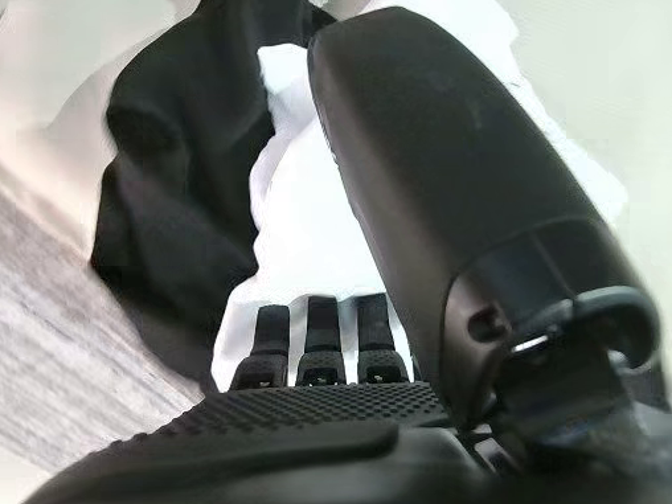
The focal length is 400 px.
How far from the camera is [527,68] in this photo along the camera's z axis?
0.21 metres

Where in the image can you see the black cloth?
[176,185]

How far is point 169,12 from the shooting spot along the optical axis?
0.768 ft

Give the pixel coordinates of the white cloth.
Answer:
[327, 212]

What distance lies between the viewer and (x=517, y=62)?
21.2 cm

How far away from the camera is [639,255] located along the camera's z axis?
0.28 metres
